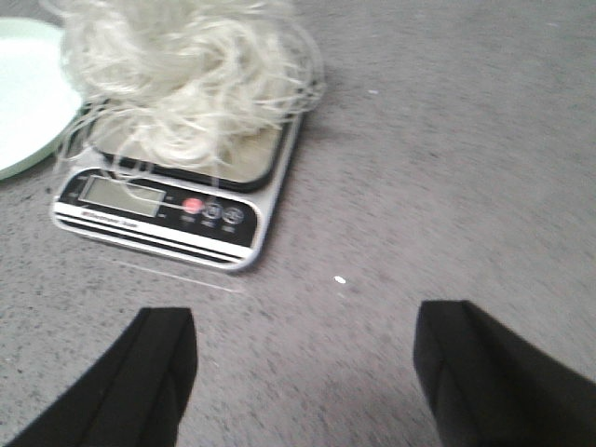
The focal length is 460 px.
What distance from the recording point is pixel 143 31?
0.291 metres

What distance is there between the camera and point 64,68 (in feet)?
1.218

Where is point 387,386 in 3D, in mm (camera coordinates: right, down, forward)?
(57, 107, 283)

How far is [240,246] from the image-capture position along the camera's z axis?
305 millimetres

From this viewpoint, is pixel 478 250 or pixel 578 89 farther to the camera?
pixel 578 89

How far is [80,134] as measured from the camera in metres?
0.370

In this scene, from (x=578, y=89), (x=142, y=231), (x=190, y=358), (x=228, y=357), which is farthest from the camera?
(x=578, y=89)

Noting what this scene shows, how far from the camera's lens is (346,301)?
1.013 ft

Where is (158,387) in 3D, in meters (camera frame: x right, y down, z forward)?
(-0.024, 0.030, 0.080)

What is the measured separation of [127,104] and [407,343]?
255 millimetres

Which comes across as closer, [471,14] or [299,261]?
[299,261]

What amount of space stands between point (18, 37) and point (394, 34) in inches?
13.65

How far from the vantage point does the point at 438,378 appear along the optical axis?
3.66 inches

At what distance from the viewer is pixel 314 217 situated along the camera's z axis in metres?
0.340

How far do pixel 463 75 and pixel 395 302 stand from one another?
228 mm

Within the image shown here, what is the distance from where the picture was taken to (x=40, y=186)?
35.1 centimetres

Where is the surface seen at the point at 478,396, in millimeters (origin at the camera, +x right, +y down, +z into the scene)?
(31, 31, 79)

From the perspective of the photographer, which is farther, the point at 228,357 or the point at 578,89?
the point at 578,89

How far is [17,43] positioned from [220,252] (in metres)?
0.293

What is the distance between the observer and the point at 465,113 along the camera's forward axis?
0.394 metres

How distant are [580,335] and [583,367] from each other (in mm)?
20

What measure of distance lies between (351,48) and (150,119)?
212mm

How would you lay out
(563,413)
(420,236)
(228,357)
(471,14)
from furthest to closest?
(471,14), (420,236), (228,357), (563,413)
